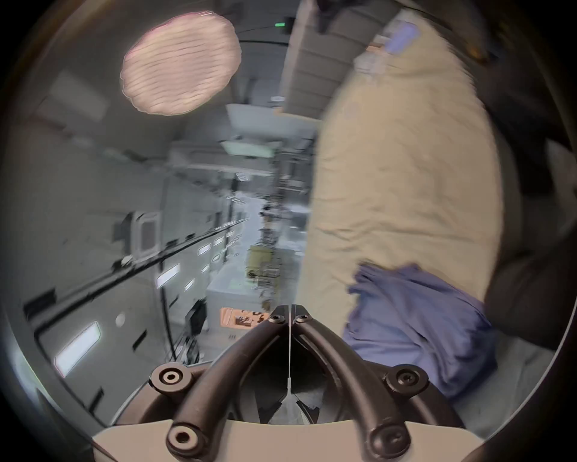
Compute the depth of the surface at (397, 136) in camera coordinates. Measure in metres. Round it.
roughly 0.34 metres
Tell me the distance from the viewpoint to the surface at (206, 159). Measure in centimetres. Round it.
roughly 554 centimetres
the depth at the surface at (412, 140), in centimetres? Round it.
roughly 29 centimetres
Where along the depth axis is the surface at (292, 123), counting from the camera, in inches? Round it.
roughly 113 inches
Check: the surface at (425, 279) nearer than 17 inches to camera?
yes
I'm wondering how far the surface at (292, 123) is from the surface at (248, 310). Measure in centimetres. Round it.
roughly 697 centimetres
